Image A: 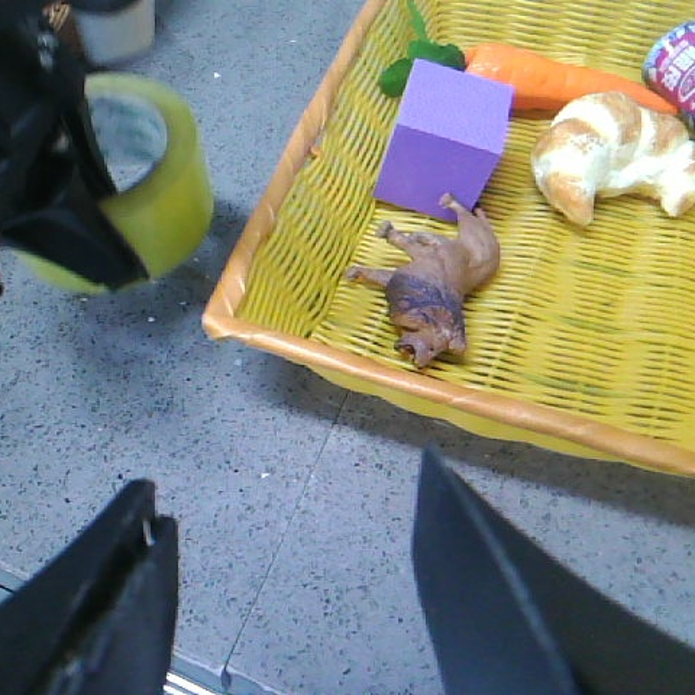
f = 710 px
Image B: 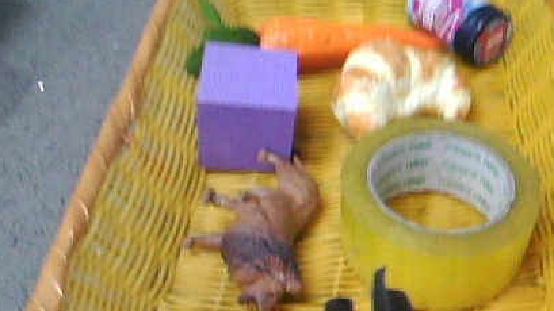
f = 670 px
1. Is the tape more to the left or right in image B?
Right
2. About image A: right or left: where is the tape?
Left
